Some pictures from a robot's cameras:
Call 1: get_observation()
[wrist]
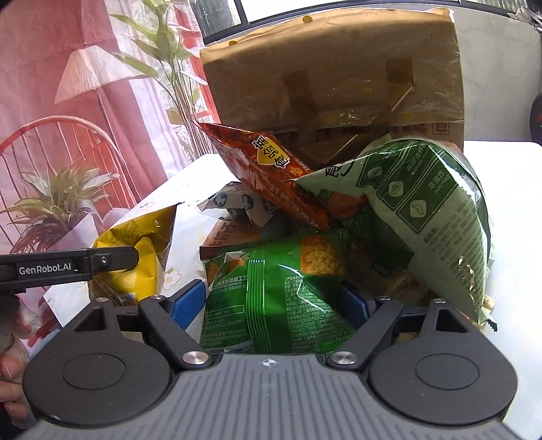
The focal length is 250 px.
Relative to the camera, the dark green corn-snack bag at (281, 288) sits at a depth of 12 centimetres.
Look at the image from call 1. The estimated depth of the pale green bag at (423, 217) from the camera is 13 centimetres.
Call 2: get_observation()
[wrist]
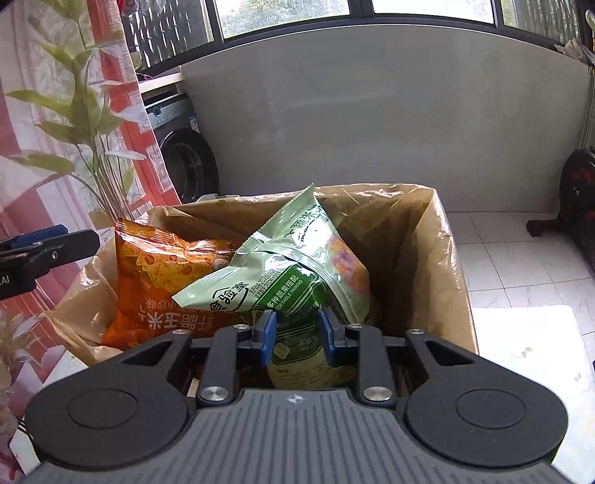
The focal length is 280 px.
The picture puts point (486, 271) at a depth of 100 centimetres.
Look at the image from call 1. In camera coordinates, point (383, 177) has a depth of 14 centimetres.
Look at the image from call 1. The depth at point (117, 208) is 53 centimetres.
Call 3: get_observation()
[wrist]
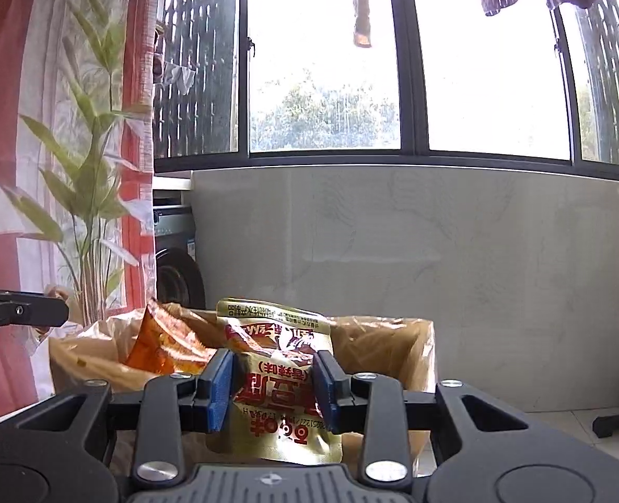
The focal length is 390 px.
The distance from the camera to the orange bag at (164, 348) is 33 centimetres.
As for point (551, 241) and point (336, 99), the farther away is point (336, 99).
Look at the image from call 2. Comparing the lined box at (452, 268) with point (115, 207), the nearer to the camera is the lined box at (452, 268).
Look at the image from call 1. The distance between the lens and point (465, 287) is 10 centimetres.
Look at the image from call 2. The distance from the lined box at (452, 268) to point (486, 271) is 113 centimetres.
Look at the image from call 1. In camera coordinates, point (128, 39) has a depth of 47 centimetres.
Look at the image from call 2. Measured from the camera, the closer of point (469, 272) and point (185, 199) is point (469, 272).
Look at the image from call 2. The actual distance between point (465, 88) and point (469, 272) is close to 85 centimetres.
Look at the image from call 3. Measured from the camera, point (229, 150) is 172 centimetres away.
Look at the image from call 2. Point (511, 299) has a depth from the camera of 86 centimetres.
